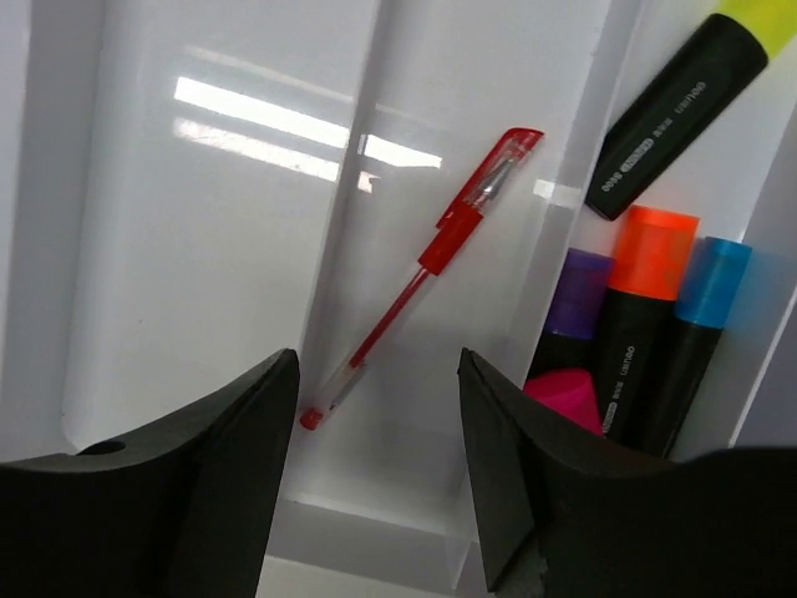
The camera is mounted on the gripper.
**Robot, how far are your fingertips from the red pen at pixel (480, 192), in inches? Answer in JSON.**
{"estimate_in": 3.1}

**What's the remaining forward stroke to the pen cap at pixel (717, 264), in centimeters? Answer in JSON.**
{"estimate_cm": 4.5}

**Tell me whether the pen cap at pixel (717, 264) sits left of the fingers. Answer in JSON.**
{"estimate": false}

